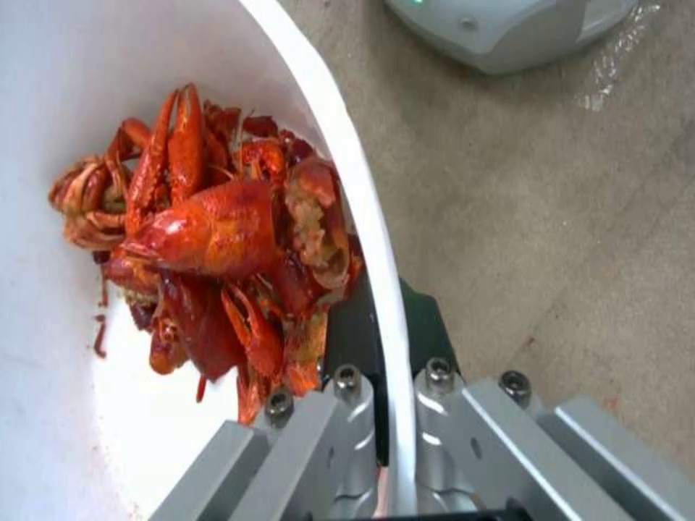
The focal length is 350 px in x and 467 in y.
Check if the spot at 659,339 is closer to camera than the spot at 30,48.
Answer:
nope
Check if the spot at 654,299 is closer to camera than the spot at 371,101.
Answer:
yep
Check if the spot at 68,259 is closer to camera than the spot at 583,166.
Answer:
yep
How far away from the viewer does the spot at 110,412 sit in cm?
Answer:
around 21 cm
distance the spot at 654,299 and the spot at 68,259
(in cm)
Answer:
around 79 cm
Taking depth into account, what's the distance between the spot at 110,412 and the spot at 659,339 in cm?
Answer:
around 78 cm
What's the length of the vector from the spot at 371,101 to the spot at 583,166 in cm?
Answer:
around 43 cm
